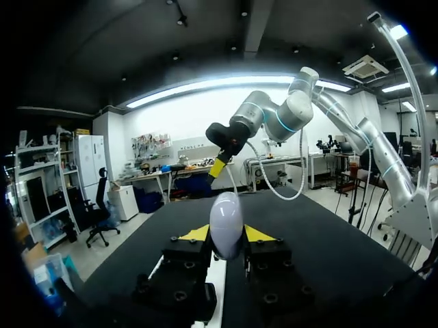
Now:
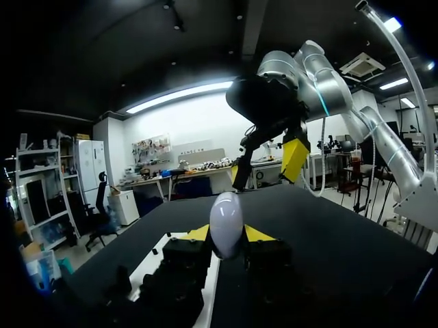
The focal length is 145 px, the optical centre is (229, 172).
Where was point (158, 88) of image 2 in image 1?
[159, 83]
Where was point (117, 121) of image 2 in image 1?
[117, 115]
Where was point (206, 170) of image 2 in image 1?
[205, 166]
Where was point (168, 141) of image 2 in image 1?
[168, 136]
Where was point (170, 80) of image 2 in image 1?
[171, 76]
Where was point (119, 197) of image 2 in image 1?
[119, 193]
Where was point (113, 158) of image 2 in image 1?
[113, 153]
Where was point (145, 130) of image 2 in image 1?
[145, 125]
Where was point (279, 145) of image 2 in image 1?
[279, 143]
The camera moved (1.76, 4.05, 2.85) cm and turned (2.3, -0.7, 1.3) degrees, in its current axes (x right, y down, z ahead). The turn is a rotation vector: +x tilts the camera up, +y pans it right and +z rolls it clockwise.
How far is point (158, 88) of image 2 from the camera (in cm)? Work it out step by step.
Same point in image 1: (159, 83)
Lens distortion: too large to triangulate
Estimated depth ≈ 258.7 cm
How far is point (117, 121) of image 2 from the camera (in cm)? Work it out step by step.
Same point in image 1: (117, 115)
Lens distortion: too large to triangulate
Estimated depth ≈ 289.1 cm
